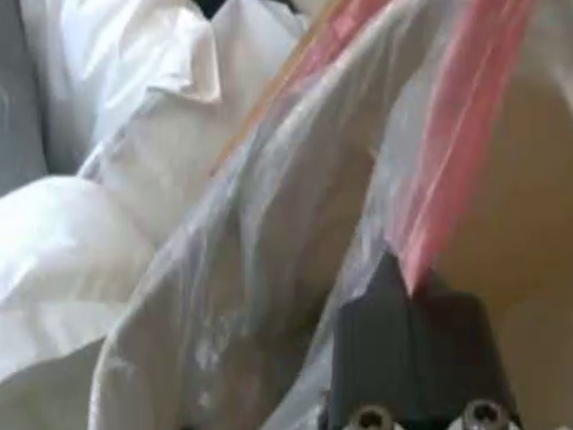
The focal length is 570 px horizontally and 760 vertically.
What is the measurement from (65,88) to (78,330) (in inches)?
16.63

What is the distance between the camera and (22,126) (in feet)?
2.313

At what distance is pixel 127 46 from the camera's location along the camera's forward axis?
731mm

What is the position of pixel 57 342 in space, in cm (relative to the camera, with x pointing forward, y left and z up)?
(39.9, 15.0, -6.3)

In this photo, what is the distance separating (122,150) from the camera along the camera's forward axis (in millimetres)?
654

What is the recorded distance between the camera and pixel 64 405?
413 mm

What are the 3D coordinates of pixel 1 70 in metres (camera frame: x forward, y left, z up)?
(0.712, 0.327, 0.126)

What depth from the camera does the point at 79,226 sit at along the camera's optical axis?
0.486 metres

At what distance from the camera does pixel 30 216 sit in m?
0.504

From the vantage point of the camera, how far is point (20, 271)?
42.5 centimetres

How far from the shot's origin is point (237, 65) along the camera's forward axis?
2.500ft

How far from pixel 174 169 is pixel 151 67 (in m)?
0.108

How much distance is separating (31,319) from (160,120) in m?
0.312

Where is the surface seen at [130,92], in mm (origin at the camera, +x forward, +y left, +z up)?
(722, 185, 111)

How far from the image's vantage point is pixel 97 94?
750mm
